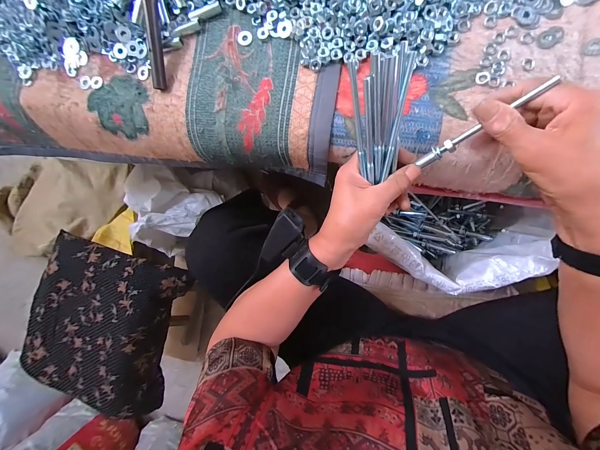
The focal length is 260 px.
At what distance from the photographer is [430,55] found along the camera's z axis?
0.306m

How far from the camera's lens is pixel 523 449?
213 millimetres

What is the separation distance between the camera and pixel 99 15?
34.4 centimetres

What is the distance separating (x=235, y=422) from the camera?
8.64 inches

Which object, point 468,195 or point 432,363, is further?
point 468,195

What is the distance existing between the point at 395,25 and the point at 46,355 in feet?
2.969

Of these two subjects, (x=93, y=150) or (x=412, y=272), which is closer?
(x=412, y=272)

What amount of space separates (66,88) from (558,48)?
62.3 centimetres

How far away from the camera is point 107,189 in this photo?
84.4 centimetres

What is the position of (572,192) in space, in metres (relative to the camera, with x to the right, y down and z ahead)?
(0.207, -0.025, 0.198)

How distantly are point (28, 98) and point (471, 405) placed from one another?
669 mm

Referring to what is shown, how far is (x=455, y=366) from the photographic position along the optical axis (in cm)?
29.0

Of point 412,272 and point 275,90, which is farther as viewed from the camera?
point 412,272

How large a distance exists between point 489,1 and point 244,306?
1.530 feet

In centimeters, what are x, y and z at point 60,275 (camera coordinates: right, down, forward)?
(-52.9, 11.2, 57.9)

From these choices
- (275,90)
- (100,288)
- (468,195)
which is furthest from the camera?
(100,288)

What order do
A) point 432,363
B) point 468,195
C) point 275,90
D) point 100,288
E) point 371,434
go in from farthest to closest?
point 100,288, point 468,195, point 275,90, point 432,363, point 371,434

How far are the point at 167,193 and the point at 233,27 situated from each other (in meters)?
0.444

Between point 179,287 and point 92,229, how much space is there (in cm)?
49.8

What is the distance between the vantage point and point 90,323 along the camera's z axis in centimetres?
57.4

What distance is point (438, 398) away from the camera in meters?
0.260

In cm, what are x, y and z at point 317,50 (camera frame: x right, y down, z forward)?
(2.1, -21.0, 31.5)

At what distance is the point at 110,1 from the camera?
34.0 centimetres
